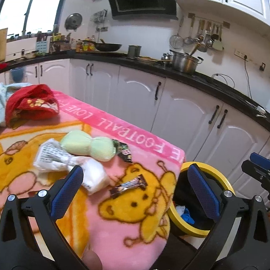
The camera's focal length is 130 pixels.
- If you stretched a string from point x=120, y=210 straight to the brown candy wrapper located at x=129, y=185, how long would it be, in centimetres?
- 6 centimetres.
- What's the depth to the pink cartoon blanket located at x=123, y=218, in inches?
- 8 inches.
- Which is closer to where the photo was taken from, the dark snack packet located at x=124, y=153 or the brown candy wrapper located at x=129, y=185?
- The brown candy wrapper.
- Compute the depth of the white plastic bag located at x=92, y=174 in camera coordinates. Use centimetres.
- 20 centimetres.
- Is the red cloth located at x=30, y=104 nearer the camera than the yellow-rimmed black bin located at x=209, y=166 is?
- Yes.
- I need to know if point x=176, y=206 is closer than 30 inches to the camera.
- Yes.
